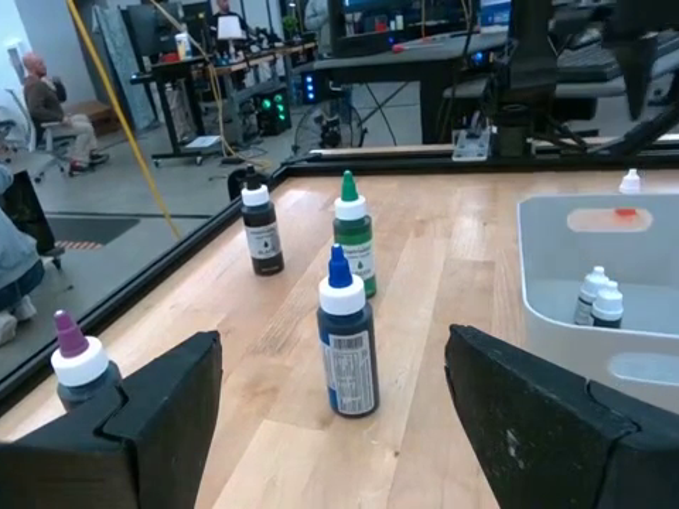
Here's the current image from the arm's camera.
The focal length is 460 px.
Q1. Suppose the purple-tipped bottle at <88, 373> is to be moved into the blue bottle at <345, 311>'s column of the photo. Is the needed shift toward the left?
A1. No

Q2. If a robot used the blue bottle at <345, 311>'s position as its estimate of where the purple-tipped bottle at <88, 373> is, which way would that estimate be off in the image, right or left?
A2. Right

